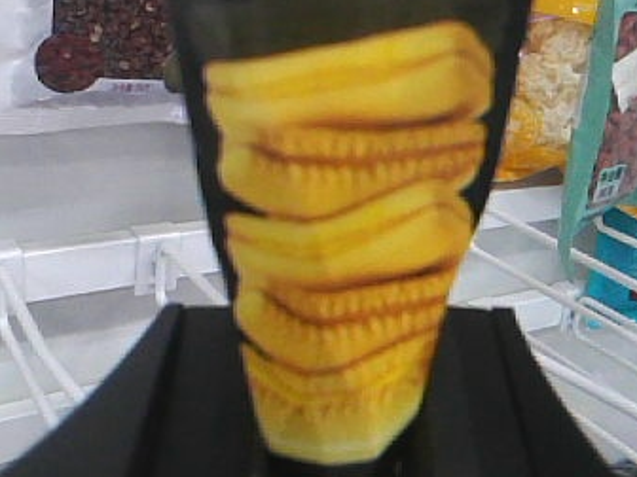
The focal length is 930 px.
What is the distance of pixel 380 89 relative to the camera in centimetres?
7.2

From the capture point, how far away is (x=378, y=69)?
0.233 ft

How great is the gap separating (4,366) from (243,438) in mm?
488

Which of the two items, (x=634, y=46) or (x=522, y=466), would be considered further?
(x=634, y=46)

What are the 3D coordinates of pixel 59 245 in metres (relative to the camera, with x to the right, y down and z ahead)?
(-0.140, 0.003, 0.516)

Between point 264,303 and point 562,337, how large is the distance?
0.76 meters

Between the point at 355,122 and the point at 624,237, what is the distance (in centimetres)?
69.3

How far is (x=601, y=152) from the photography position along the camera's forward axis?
322 millimetres

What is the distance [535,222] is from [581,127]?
419 millimetres

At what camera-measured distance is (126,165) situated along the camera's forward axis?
537mm

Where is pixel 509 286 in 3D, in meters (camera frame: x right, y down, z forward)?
(0.153, 0.039, 0.759)

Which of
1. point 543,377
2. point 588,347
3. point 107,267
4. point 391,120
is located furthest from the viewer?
point 588,347

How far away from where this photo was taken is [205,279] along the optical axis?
575 millimetres

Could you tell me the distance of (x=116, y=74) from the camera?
0.41 meters

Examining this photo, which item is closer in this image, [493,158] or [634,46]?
[493,158]

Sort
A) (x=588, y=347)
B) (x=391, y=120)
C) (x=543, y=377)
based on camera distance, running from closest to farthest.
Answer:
1. (x=391, y=120)
2. (x=543, y=377)
3. (x=588, y=347)

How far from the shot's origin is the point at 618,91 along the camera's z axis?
1.032 ft

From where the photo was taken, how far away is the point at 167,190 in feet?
1.83

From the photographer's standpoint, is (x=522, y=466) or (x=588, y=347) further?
(x=588, y=347)

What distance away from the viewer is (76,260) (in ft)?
1.70

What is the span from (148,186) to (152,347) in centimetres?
46.3

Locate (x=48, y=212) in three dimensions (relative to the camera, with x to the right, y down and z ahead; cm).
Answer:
(-14.9, -1.4, 52.3)
